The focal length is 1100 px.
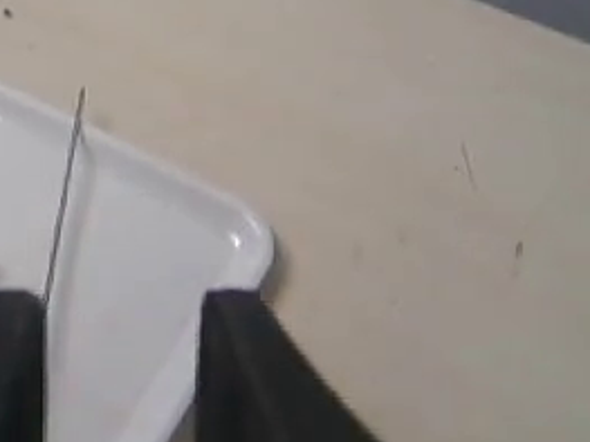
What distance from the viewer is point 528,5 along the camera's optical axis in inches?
32.66

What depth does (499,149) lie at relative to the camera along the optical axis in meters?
0.63

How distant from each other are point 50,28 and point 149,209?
14.6 centimetres

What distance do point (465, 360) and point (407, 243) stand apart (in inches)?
2.62

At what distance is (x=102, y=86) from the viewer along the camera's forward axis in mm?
603

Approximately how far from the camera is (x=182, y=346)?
1.661 ft

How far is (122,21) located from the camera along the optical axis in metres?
0.64

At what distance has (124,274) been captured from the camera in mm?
525

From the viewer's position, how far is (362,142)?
613mm

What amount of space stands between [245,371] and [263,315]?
0.039ft

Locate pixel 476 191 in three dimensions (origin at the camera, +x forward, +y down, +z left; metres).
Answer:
(0.606, -0.016, -0.094)

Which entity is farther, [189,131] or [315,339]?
[189,131]

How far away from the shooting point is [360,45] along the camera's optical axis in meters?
0.66

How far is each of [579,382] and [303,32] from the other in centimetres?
24.9

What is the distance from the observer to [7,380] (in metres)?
0.09

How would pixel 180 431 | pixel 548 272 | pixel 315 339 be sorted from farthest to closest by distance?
pixel 548 272 > pixel 315 339 > pixel 180 431

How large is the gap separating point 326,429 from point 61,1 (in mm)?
584

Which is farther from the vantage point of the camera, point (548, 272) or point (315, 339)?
point (548, 272)

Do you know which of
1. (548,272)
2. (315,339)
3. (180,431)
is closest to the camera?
(180,431)

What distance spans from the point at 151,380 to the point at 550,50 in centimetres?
34.0

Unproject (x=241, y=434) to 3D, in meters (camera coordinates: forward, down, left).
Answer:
(0.096, 0.018, 0.005)

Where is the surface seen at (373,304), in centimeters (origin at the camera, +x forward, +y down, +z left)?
(54.6, 3.8, -3.6)

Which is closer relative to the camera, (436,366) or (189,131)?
(436,366)
